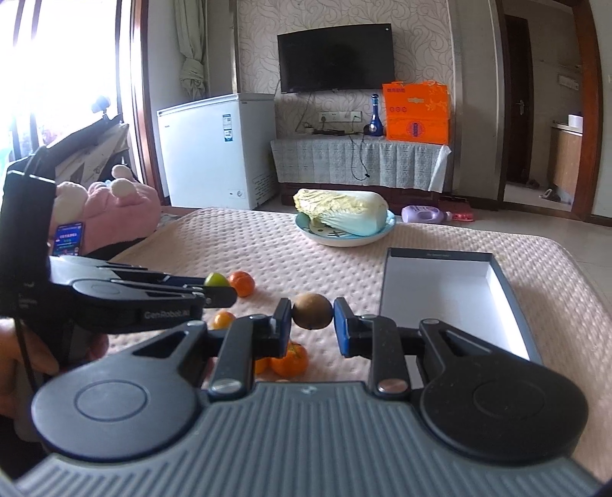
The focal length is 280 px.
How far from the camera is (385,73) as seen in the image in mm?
1810

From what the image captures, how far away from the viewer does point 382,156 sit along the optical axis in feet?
5.732

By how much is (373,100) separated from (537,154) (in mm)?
2389

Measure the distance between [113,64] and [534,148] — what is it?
4.431 meters

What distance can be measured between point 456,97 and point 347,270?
1.950 meters

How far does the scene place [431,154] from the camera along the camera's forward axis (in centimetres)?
161.0

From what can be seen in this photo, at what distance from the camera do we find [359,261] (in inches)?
18.73

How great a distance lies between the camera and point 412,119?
1.586m

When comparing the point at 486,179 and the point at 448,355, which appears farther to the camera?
the point at 486,179

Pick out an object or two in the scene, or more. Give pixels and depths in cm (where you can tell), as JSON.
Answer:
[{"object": "green fruit", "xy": [215, 279]}, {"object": "brown kiwi", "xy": [311, 311], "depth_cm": 14.0}, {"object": "open grey box", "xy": [440, 294], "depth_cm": 36.9}, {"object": "pink plush toy", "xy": [115, 206], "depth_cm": 52.5}]

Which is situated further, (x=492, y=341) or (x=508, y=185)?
(x=508, y=185)

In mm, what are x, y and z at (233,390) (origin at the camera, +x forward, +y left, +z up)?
(54, 17, -34)

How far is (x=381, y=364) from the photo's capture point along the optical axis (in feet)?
0.214

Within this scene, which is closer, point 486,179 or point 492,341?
point 492,341

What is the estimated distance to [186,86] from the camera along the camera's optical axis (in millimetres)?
2262

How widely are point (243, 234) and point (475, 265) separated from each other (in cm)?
46.0

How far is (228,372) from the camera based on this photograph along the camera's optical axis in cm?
6.0

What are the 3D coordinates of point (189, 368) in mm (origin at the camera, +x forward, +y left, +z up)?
(65, 33, -36)
